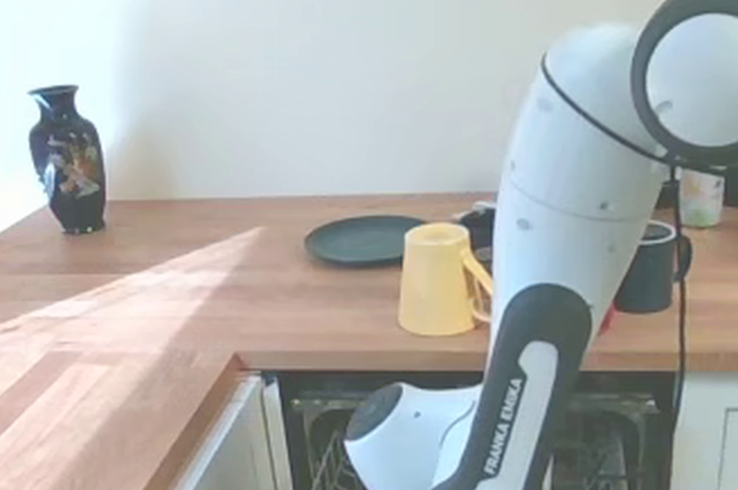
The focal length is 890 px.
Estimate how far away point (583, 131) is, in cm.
58.6
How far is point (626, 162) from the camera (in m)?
0.59
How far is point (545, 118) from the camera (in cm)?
60.5
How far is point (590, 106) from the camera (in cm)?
58.0
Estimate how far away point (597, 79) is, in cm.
57.5
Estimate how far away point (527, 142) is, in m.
0.62
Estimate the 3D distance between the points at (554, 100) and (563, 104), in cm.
0.9
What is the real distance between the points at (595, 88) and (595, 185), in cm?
6.4
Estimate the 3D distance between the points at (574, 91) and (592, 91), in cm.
1.3
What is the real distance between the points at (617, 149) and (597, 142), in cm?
1.4
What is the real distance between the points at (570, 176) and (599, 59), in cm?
7.7
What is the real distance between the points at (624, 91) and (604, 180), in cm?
6.0
